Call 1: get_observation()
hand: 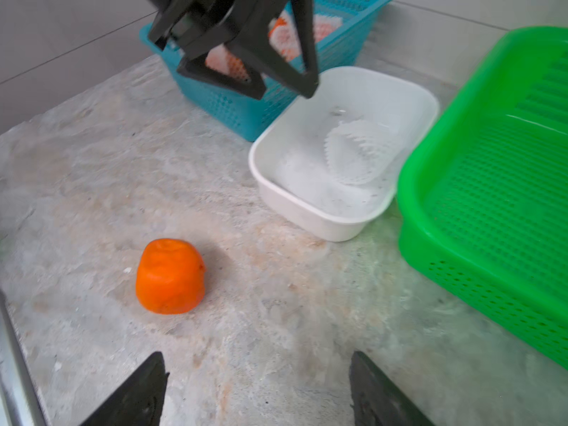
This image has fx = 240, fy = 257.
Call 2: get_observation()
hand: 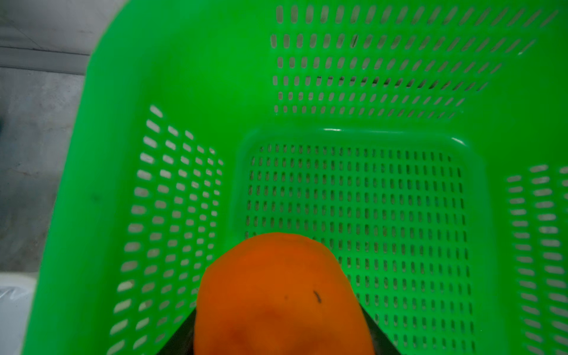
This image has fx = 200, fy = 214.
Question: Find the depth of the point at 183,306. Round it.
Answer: 5 inches

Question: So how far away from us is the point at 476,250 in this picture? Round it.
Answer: 6 inches

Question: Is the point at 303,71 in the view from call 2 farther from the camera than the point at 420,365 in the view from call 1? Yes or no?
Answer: No

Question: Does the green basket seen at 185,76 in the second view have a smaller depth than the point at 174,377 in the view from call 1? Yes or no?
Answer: Yes

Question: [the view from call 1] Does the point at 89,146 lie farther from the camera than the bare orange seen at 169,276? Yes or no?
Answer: Yes

